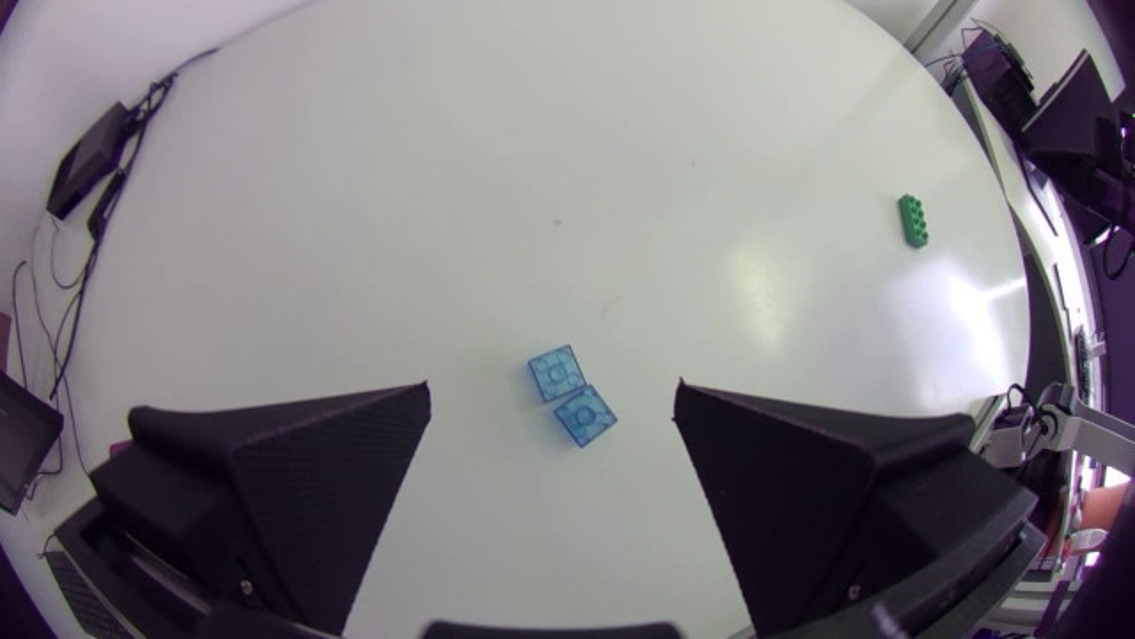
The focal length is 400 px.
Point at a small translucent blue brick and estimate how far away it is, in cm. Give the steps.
Location: (586, 416)
Edges: (568, 429), (603, 402)
Span in the image = √((603 − 568)² + (429 − 402)²) = 44 px
Actual span ≈ 3.0 cm
Distance from the camera = focal length × actual span / span in the image = 400 × 3.0 / 44 = 27.3 cm
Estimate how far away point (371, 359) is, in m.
0.28
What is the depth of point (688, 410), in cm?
10.3
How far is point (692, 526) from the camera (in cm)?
25.6
